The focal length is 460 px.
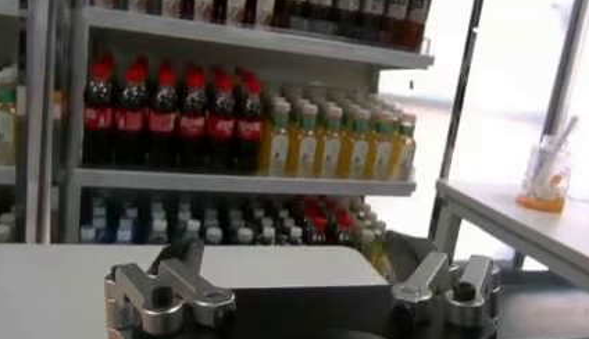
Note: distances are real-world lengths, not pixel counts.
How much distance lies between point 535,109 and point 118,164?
189.8 cm

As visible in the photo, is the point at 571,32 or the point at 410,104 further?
the point at 571,32

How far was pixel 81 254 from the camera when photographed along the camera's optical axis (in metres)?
0.532

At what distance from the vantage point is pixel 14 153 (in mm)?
977

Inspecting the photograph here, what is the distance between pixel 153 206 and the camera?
1221 millimetres

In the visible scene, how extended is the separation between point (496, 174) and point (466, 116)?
1.201 ft

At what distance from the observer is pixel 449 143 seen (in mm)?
1186

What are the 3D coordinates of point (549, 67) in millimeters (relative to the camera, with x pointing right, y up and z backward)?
(1169, 470, -2100)

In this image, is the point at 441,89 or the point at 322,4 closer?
the point at 322,4

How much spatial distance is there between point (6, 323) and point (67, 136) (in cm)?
68.0

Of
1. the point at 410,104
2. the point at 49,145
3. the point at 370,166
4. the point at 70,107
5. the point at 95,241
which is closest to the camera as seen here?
the point at 49,145

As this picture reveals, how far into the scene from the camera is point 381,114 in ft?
4.073

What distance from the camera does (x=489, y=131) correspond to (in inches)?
82.79

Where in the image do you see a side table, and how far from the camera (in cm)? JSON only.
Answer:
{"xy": [588, 241], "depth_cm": 84.7}

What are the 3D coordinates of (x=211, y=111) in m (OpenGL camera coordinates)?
(-0.200, 0.139, -1.101)

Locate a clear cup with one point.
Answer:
(543, 174)

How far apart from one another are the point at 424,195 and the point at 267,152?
1.015m

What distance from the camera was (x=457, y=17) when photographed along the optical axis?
1776 millimetres

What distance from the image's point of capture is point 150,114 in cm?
105.8
